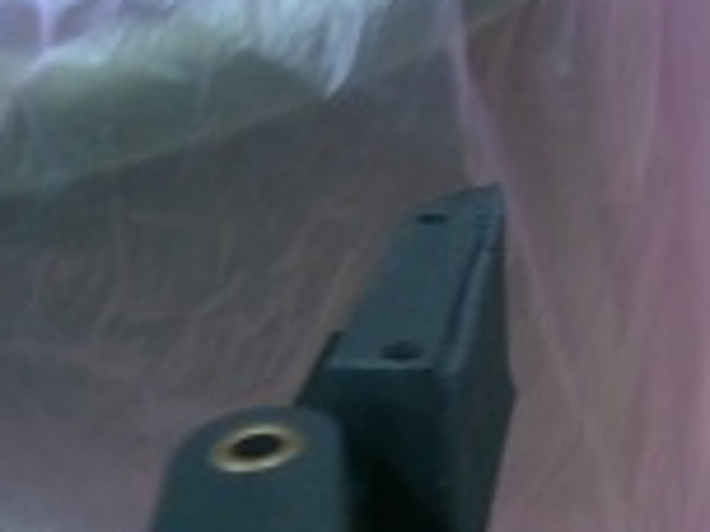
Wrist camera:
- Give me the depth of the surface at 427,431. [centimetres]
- approximately 7.2 centimetres
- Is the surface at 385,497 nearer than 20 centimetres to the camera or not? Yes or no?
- yes
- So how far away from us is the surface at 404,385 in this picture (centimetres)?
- approximately 7.2 centimetres
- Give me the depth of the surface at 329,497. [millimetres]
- approximately 64 millimetres
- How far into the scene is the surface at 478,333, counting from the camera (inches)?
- approximately 3.2 inches
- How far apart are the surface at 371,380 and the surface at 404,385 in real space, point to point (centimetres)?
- approximately 0.2 centimetres
